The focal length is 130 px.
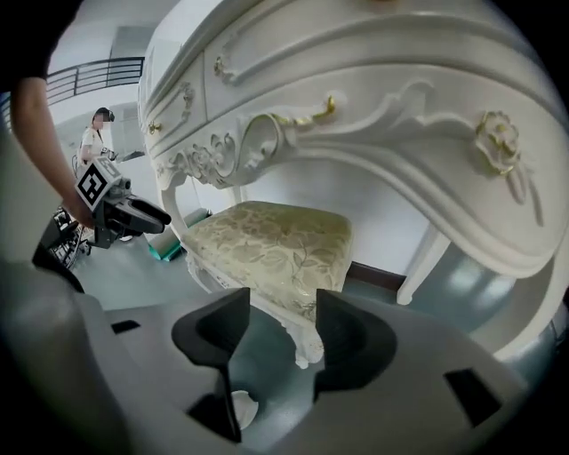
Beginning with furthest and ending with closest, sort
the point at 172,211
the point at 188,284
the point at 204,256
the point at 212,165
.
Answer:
the point at 188,284 → the point at 172,211 → the point at 204,256 → the point at 212,165

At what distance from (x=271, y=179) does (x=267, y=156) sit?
55.0 cm

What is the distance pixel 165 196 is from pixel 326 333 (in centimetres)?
62.8

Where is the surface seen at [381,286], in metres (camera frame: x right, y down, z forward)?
(0.480, 0.296, 0.533)

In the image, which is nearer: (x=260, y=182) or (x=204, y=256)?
(x=204, y=256)

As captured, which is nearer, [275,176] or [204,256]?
[204,256]

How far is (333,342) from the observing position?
2.70 inches

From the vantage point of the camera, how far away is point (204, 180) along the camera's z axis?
18.4cm

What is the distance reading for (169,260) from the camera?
0.758 meters

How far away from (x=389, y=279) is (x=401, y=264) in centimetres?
9.9

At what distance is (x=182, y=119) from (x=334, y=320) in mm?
309

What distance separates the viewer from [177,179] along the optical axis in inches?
11.34

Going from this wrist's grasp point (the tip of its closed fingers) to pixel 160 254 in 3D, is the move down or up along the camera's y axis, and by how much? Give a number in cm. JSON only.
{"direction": "down", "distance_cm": 15.1}

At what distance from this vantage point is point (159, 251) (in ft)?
2.432

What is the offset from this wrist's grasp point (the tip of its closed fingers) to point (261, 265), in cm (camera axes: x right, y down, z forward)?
(-2.3, 0.2, 7.6)

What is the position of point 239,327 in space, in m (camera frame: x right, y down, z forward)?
(-0.030, 0.069, 0.076)

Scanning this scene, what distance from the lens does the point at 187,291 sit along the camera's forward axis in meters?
0.577

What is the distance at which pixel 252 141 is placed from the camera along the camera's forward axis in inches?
3.96

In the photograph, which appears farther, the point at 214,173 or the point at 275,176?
the point at 275,176

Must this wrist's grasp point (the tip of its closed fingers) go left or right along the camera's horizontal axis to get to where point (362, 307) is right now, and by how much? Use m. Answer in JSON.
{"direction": "right", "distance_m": 0.051}

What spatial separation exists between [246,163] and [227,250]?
0.151 metres

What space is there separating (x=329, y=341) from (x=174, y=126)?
0.351 metres

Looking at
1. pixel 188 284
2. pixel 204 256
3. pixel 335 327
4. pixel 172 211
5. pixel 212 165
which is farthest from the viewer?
pixel 188 284

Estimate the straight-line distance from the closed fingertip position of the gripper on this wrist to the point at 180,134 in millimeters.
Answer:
276

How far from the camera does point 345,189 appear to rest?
462 millimetres

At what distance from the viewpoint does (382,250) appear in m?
0.479

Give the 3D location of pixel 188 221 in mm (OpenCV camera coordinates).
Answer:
(-816, -36, 1009)
